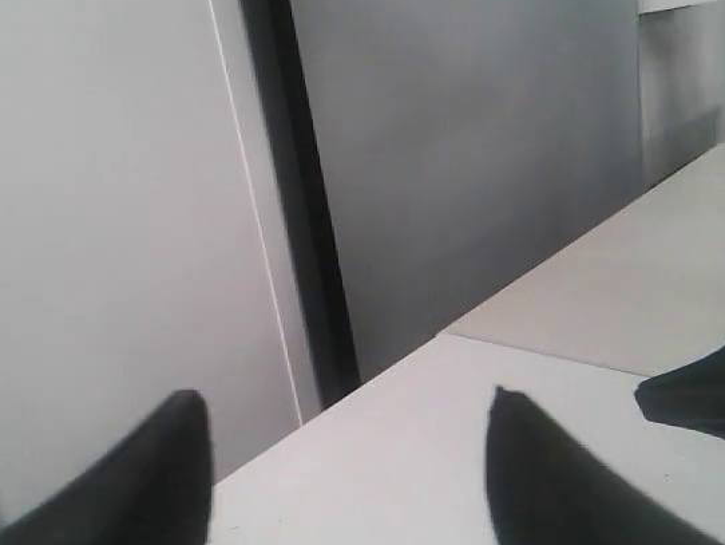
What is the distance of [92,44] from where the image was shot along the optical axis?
909mm

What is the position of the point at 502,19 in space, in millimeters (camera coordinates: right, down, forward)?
(317, -576, 1510)

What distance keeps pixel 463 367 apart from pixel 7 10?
2.409 feet

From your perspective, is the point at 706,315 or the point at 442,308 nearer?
the point at 706,315

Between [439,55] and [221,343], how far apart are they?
742mm

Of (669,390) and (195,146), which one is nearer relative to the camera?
(669,390)

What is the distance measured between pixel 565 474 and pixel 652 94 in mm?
2310

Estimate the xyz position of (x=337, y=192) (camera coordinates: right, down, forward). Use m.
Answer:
(-0.046, -0.150, 1.222)

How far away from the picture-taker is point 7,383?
89.5 cm

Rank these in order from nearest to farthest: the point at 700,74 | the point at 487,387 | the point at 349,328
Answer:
1. the point at 487,387
2. the point at 349,328
3. the point at 700,74

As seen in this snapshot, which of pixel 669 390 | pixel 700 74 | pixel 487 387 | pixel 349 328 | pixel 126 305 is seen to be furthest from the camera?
pixel 700 74

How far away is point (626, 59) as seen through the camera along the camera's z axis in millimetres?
1955

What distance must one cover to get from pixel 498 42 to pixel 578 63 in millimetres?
371

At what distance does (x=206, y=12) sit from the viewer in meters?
1.024

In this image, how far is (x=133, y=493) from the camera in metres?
0.095

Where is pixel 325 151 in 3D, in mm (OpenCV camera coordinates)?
(-67, -219, 1188)

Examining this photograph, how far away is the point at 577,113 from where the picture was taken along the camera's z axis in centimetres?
179.8

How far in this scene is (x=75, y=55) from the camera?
895 mm

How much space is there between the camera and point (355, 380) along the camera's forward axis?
1320mm

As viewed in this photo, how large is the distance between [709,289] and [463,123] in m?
0.692

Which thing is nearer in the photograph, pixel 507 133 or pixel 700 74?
pixel 507 133

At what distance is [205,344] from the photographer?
110.6cm

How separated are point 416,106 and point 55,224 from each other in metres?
0.744
